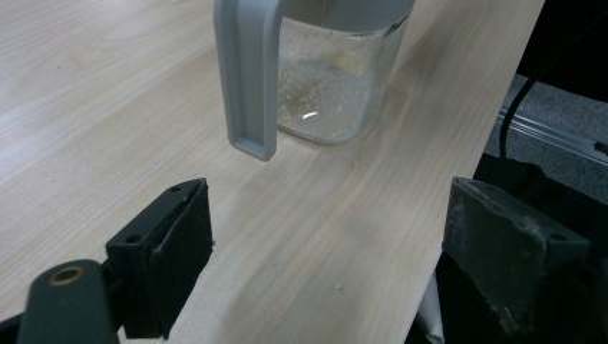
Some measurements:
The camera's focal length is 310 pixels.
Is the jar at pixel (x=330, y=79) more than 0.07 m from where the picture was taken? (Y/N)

Y

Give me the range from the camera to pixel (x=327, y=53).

Estimated at 0.128 m.

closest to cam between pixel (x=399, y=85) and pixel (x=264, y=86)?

Pixel (x=264, y=86) is nearer.

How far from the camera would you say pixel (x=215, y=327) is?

It's about 0.117 m away.

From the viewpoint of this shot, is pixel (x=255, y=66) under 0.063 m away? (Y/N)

N

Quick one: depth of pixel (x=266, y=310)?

That's 0.122 m.

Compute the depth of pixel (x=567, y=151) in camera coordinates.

About 1.029 m.

